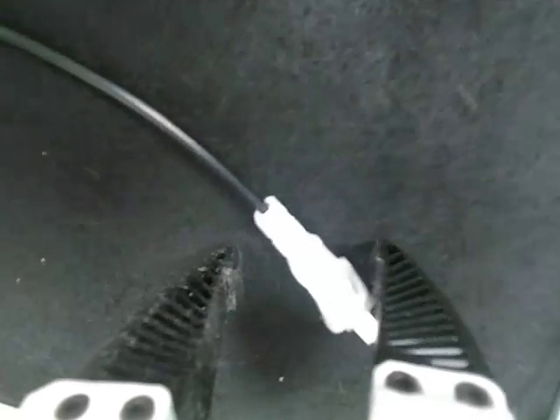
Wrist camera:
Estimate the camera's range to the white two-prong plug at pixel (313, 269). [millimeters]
about 116 millimeters

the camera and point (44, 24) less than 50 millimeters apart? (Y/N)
N

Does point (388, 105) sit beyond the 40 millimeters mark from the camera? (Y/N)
Y

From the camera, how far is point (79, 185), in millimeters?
about 109 millimeters

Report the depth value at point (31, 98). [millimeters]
about 98 millimeters

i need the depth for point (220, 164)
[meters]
about 0.105 meters

